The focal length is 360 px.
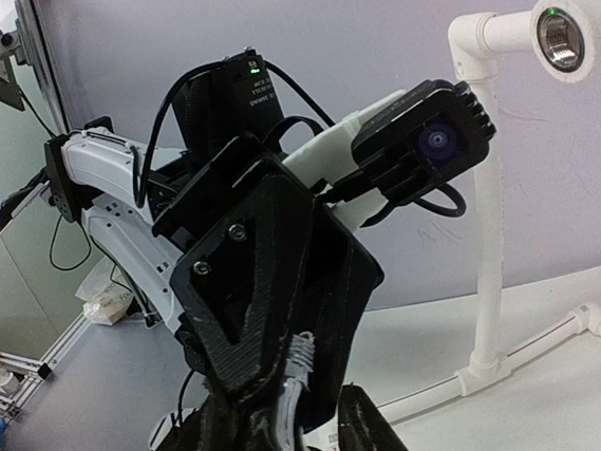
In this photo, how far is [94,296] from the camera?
28.31 inches

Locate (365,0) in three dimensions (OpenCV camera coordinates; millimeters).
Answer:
(85, -281, 392)

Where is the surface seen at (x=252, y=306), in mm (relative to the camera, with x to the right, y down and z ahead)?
(-14, 24, 103)

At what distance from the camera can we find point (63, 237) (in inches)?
50.93

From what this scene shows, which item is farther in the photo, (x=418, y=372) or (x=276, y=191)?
(x=418, y=372)

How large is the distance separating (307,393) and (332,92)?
0.427 meters

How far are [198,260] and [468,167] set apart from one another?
11.4cm

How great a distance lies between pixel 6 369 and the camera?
24.34 inches

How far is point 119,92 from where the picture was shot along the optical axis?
50.5cm

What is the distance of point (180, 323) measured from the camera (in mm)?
401

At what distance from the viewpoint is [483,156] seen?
12.8cm

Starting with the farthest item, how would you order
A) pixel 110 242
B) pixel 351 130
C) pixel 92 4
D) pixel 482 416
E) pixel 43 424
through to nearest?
pixel 43 424
pixel 92 4
pixel 110 242
pixel 482 416
pixel 351 130

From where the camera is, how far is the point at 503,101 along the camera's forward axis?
1.369ft

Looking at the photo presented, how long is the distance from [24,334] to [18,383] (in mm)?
1236

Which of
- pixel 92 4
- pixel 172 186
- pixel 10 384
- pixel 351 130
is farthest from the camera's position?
pixel 10 384

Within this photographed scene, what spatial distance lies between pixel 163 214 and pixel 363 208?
0.302ft

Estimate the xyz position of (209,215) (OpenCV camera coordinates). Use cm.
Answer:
(-3.9, -0.4, 15.3)

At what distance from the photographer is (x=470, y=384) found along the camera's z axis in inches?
14.62

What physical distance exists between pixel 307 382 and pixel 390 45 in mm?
434

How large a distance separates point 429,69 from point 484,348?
0.342 m

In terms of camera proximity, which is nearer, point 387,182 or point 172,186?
point 387,182

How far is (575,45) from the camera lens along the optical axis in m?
0.103
